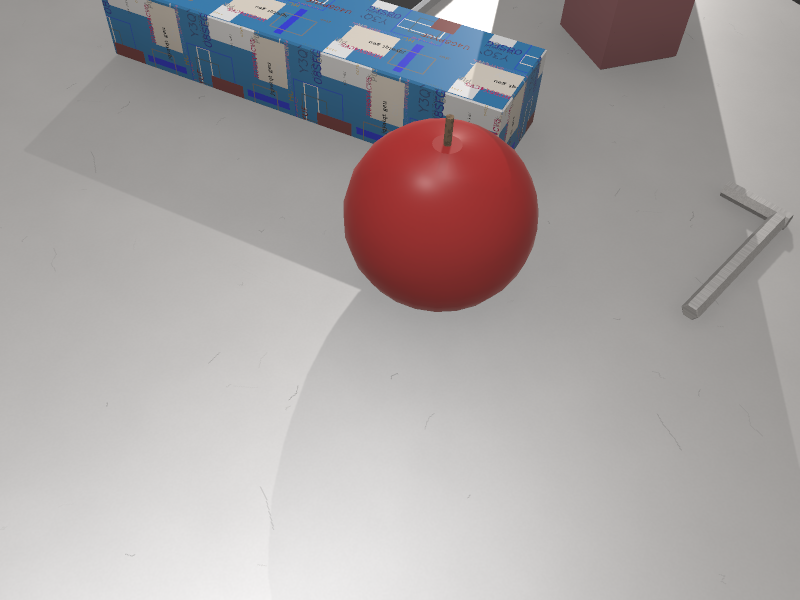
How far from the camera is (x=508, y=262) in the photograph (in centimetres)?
24.2

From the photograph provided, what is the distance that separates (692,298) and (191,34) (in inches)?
9.19

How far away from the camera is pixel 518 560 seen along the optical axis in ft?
0.706

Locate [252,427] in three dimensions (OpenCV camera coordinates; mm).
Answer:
(-46, 39, 240)

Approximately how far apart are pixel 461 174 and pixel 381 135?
0.102 metres

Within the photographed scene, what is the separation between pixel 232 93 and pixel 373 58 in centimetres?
7.7

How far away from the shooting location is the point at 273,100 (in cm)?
34.1

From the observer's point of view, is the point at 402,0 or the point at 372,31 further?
the point at 402,0

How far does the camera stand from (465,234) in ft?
0.756

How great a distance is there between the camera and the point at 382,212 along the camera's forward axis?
23.5 cm

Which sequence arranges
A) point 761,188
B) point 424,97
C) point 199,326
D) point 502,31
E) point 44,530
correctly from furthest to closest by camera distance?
point 502,31, point 761,188, point 424,97, point 199,326, point 44,530

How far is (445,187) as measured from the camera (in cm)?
23.0

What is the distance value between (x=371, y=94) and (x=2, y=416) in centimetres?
17.8

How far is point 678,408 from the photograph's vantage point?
25.0 cm

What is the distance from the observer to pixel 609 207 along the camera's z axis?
1.021 feet

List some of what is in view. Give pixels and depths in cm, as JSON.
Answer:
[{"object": "box", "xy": [338, 61], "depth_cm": 30.9}]

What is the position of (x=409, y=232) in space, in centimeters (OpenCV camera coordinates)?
(0.3, -2.0, 23.2)

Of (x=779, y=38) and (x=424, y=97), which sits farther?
(x=779, y=38)
